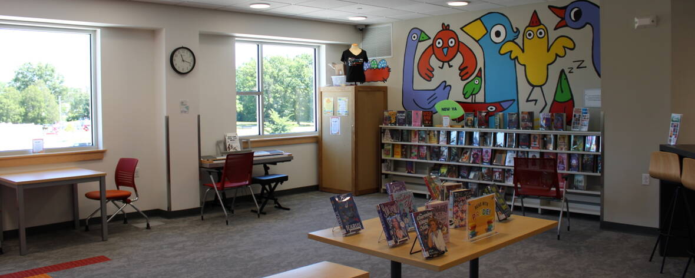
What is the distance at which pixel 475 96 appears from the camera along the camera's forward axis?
8.10m

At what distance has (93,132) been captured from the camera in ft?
22.6

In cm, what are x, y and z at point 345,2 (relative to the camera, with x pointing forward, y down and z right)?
(707, -176, -3)

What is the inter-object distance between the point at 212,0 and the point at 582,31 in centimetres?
468

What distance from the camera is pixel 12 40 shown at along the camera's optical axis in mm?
6242

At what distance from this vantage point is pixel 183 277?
4820mm

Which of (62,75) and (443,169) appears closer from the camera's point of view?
(62,75)

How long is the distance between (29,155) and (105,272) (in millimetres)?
2204

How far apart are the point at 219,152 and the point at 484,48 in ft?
13.5

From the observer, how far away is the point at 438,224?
2.95m

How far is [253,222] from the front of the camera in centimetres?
695

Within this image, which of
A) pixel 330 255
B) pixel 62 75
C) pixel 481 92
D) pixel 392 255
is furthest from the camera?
pixel 481 92

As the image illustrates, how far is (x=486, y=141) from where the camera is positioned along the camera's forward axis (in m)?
7.77

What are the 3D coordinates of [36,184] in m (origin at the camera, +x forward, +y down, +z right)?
(5.59, 0.46, -3.16)

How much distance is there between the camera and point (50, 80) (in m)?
6.58

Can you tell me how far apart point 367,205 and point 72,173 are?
12.6 feet

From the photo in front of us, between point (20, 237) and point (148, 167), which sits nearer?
point (20, 237)

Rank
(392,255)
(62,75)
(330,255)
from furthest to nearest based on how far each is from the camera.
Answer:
(62,75) → (330,255) → (392,255)

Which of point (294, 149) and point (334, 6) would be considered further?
point (294, 149)

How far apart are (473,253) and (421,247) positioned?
32 cm

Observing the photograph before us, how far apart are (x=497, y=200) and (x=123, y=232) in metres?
4.62

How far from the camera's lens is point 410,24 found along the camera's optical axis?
8.79m

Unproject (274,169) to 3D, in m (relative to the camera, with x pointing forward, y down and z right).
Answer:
(8.72, 0.49, -1.16)
